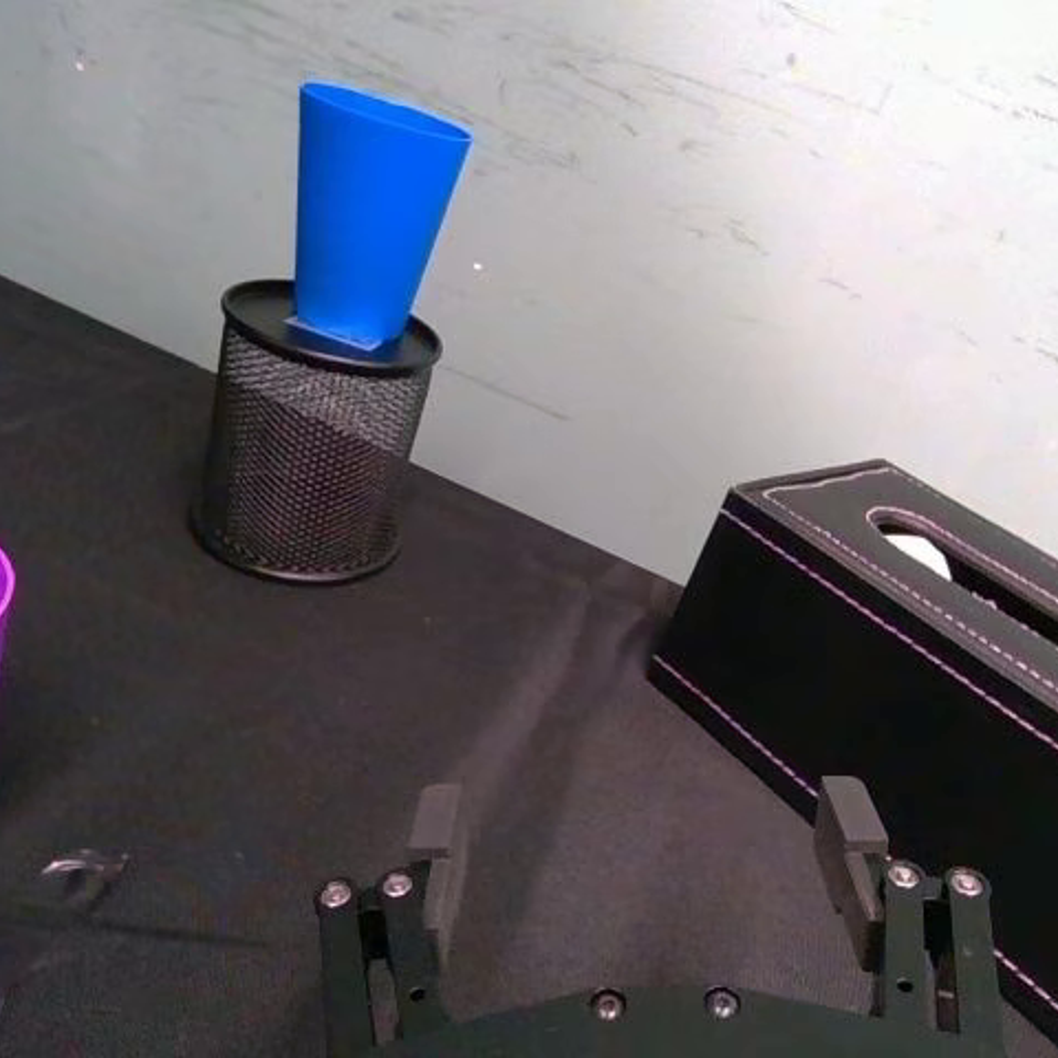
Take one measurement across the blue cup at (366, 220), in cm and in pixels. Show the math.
True span ≈ 5.1 cm
Edges: (297, 196), (433, 244)
Span in pixels = √((433 − 297)² + (244 − 196)²) = 144 px
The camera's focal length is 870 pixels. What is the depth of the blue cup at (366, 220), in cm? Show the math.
Distance from the camera = focal length × true span ÷ span in pixels = 870 × 5.1 ÷ 144 = 30.8 cm
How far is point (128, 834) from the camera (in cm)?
23.3
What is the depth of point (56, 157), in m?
0.80
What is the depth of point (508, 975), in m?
0.23
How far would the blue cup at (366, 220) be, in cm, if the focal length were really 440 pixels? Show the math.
Distance from the camera = focal length × true span ÷ span in pixels = 440 × 5.1 ÷ 144 = 15.6 cm
